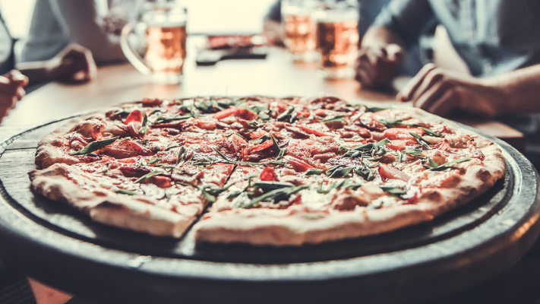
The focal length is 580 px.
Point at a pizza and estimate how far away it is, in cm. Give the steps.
Position in the image: (262, 167)
Opposite edges: (37, 167), (503, 167)
Span in the image = 503 - 37 = 466 px
Physical span ≈ 35.0 cm
Distance from the camera = focal length * physical span / span in the image = 580 * 35.0 / 466 = 43.6 cm
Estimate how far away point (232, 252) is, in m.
0.31
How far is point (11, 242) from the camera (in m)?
0.33
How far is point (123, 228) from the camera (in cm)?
32.8
